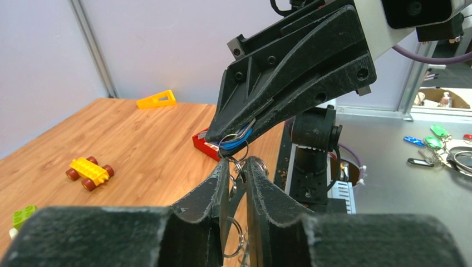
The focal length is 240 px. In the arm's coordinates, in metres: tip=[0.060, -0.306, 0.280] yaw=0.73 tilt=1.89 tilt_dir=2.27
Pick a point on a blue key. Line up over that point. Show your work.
Blue key: pixel (240, 137)
Going straight down, the gripper lands at: (238, 163)
Gap right in the image ≈ 0.003 m
Gap up in the image ≈ 0.006 m
Image right, in the arm's axes = (cos(yaw), sin(yaw)) = (cos(0.73), sin(0.73)) = (0.745, 0.667)
Image up, in the arm's axes = (-sin(yaw), cos(yaw)) = (-0.667, 0.745)
Move = gap right × image right + gap up × image up = 0.003 × (0.745, 0.667) + 0.006 × (-0.667, 0.745) = (-0.002, 0.006) m
New position = tip + move = (0.060, -0.306) + (-0.002, 0.006) = (0.058, -0.300) m
Distance to move = √((-0.002)² + 0.006²) = 0.006 m
Already lined up (within 0.02 m)? 0.006 < 0.02, so yes
